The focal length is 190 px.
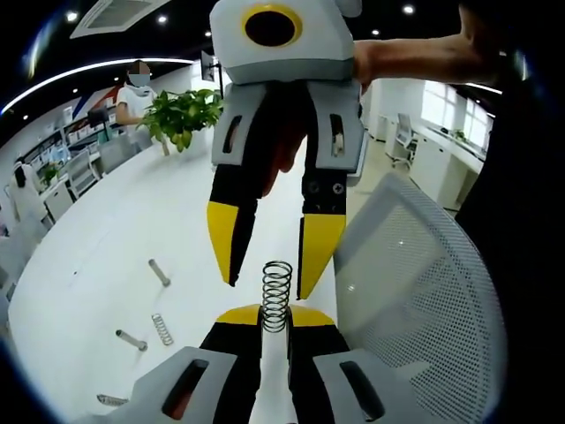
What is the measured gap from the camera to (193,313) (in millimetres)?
225

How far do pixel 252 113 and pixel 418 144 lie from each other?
2796mm

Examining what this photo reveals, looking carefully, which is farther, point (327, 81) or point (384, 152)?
point (384, 152)

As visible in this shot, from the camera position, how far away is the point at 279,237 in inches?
13.57

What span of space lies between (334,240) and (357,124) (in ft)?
0.204

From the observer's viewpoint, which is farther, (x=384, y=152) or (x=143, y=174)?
(x=384, y=152)

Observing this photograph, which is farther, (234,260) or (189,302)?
(189,302)

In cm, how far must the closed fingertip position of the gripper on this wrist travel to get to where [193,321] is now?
17.7

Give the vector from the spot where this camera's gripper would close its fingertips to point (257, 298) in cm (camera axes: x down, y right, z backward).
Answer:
(5.1, -3.4, -13.3)

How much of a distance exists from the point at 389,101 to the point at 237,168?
15.736ft

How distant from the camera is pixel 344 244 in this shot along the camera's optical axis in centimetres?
30.9

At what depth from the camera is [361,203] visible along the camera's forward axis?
1883 mm

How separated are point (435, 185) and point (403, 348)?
2.336 meters

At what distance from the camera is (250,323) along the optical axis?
8.1cm

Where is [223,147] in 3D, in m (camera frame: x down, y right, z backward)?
(-0.043, -0.032, -0.100)

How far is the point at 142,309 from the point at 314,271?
11.48 inches

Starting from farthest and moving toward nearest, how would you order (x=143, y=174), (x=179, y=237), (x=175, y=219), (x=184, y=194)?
(x=143, y=174), (x=184, y=194), (x=175, y=219), (x=179, y=237)

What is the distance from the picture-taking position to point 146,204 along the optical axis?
453 millimetres

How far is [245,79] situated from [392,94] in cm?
480.0

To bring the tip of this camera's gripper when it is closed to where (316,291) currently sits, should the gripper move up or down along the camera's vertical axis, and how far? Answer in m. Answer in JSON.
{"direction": "down", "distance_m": 0.044}

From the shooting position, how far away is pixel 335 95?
0.085 metres

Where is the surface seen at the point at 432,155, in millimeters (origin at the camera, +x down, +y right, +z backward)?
(-805, 1877, -1599)

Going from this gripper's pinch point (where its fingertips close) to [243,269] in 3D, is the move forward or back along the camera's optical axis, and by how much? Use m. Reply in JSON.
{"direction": "forward", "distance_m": 0.173}

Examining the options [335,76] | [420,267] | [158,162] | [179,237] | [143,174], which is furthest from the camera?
[158,162]

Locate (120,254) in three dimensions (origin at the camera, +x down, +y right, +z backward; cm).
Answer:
(7.5, -35.2, -30.1)

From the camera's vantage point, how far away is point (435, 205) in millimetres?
165

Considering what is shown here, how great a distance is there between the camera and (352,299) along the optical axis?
26.3 centimetres
